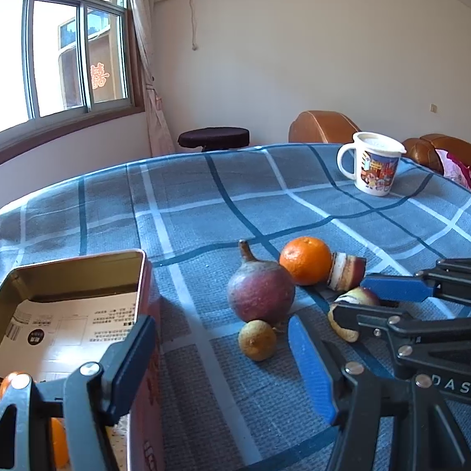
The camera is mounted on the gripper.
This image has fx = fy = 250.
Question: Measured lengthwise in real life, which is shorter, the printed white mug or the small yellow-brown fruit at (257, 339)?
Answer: the small yellow-brown fruit

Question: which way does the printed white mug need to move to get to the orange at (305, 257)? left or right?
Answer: left

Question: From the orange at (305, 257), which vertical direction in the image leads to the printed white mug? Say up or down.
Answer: up

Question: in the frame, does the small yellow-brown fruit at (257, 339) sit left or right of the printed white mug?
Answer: left

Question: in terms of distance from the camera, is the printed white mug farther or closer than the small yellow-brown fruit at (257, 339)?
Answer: farther

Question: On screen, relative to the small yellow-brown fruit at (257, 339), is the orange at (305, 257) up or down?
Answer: up

